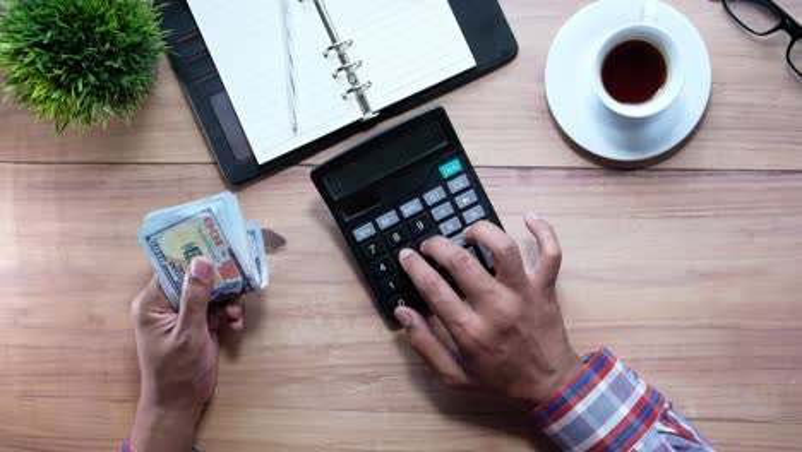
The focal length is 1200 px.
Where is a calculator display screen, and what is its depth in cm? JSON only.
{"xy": [386, 158], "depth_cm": 98.5}
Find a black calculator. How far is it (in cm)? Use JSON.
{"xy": [403, 201], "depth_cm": 98.9}
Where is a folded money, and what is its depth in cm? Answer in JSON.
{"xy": [208, 242], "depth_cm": 96.1}
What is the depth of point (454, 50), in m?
1.01
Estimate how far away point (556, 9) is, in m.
1.01
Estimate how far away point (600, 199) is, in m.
1.01
